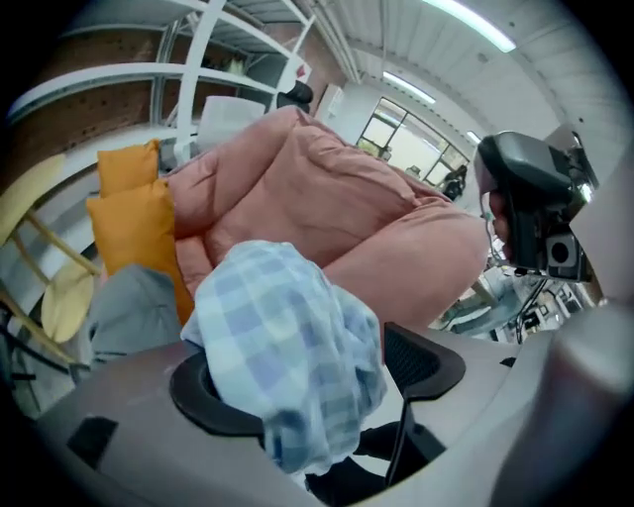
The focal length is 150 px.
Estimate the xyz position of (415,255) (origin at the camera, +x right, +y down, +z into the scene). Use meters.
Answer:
(0.104, 0.003, 0.149)

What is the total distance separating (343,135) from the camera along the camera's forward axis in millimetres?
4075

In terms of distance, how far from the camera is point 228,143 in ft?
1.14

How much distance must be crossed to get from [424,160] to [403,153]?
29.94 inches

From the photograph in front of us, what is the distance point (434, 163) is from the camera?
3887 mm

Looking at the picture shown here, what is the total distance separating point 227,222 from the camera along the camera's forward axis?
41.9cm

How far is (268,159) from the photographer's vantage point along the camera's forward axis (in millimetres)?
380

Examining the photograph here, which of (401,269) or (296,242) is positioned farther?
(296,242)

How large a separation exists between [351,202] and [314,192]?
0.268 ft

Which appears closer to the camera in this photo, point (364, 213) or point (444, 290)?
point (444, 290)

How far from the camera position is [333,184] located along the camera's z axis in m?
0.27

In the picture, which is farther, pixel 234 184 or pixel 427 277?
pixel 234 184

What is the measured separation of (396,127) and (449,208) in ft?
18.56

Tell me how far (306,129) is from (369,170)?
238 mm

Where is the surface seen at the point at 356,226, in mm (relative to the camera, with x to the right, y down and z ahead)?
(62, -47, 257)

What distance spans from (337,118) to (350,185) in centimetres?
542.2

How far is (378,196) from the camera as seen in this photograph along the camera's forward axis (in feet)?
0.77

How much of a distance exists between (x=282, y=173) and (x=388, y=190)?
258 millimetres

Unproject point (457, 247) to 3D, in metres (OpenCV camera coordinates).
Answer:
(0.152, -0.007, 0.133)

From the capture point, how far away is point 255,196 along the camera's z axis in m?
0.40

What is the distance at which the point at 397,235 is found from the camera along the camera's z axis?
0.19 meters

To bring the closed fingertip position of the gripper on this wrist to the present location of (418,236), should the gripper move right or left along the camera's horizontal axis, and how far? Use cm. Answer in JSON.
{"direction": "right", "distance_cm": 11.2}

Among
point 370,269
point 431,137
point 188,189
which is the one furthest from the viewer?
point 431,137

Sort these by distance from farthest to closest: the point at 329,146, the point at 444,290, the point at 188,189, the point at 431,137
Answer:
the point at 431,137
the point at 188,189
the point at 329,146
the point at 444,290

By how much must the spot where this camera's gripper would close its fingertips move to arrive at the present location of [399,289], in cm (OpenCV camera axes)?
(7.4, -1.5, 3.3)

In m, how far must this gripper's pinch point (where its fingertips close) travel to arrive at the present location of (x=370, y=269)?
0.09
